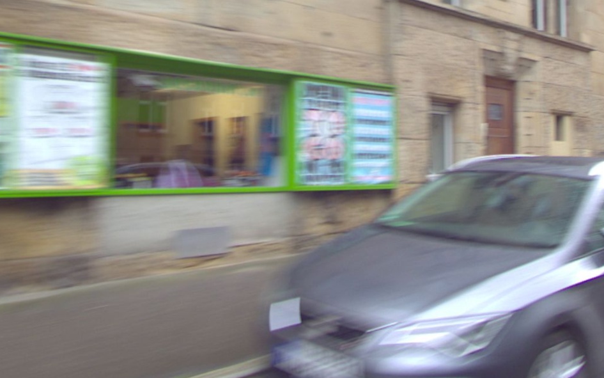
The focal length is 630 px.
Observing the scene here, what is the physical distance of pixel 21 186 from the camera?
5.70 meters

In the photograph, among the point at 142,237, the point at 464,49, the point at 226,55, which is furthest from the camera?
the point at 464,49

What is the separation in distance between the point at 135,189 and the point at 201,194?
0.79 metres

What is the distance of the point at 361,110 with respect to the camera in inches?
334

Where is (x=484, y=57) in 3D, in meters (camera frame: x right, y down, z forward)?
(3.07, -2.12, 10.49)

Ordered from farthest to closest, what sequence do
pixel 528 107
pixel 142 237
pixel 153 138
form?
pixel 153 138 > pixel 528 107 > pixel 142 237

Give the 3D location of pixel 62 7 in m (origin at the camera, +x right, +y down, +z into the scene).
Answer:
(-2.31, -1.68, 6.01)

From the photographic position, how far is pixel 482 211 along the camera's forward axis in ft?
17.6

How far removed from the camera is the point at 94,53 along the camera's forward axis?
20.3 feet

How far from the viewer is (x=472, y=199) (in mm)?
5314

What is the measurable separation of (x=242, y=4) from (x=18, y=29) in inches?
103

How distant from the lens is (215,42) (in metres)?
7.11

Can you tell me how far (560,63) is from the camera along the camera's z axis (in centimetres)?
1190

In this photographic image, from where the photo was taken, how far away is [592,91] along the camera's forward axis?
1267 centimetres

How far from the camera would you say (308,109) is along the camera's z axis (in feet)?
25.8

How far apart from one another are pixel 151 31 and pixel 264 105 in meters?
2.05

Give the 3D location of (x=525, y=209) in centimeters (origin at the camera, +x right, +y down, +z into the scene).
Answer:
(181, 16, 518)

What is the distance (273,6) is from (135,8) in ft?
6.07

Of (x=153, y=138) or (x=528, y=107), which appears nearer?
(x=528, y=107)

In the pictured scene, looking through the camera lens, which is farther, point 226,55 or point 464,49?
point 464,49

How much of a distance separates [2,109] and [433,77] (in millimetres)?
6098

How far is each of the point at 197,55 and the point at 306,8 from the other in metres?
1.84

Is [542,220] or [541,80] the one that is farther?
[541,80]
